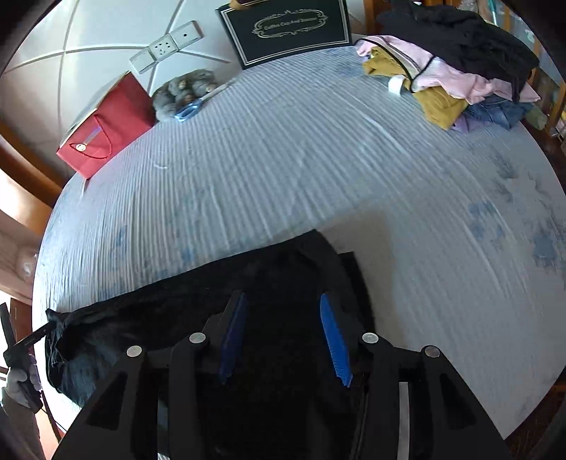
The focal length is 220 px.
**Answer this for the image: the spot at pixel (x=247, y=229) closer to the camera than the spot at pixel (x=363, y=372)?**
No

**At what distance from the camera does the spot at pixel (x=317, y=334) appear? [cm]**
Approximately 15.3 cm

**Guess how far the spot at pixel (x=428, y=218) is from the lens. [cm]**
Approximately 16.5 cm

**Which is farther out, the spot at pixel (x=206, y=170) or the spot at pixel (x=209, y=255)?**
The spot at pixel (x=206, y=170)

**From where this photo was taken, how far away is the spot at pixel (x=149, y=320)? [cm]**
Approximately 19.0 cm

